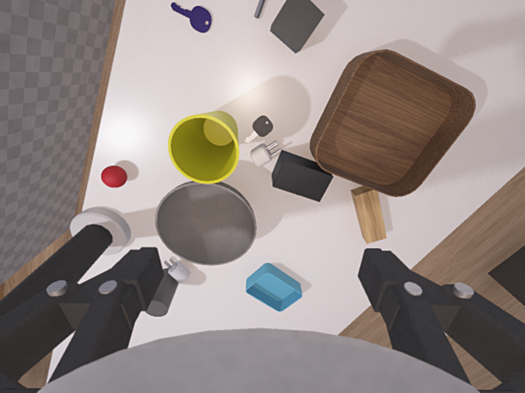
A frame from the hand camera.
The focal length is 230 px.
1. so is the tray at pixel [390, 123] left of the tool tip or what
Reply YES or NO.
NO
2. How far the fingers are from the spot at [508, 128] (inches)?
Roughly 17.5 inches
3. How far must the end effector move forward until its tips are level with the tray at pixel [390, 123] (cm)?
Roughly 26.9 centimetres
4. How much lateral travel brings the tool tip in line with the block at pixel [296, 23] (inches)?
1.4 inches right
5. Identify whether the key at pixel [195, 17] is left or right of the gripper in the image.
Left
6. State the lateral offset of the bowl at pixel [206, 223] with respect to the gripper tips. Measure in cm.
9.6 centimetres left
